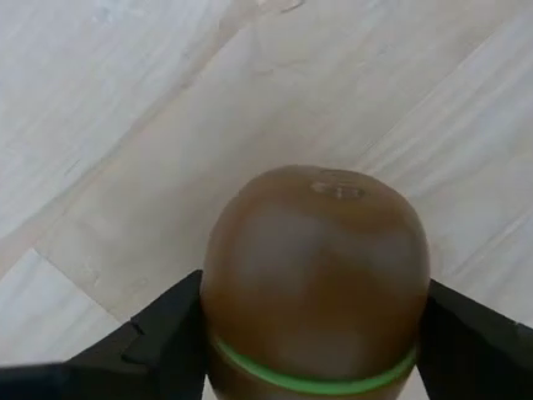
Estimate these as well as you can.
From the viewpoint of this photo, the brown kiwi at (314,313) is eight centimetres away.
